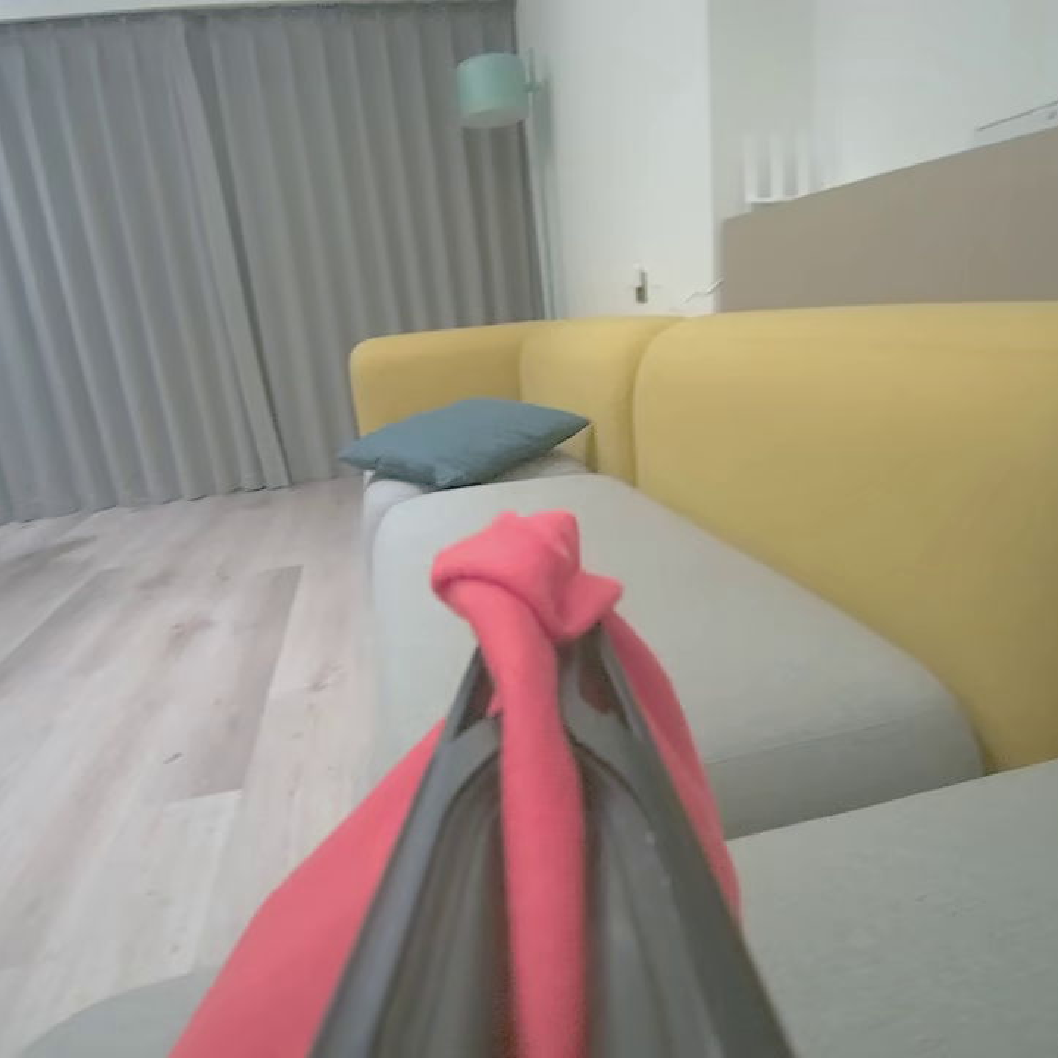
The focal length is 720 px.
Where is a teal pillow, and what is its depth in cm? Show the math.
Position in the image: (463, 443)
Edge pixels: (377, 471), (564, 411)
Size in the image = √((564 − 377)² + (471 − 411)²) = 196 px
Real size ≈ 49.6 cm
Depth = focal length × real size / size in the image = 720 × 49.6 / 196 = 182.2 cm
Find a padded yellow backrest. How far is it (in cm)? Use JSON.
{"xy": [1032, 475], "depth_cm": 63.6}
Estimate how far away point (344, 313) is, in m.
3.43
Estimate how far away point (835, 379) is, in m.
0.92
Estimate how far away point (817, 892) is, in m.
0.43
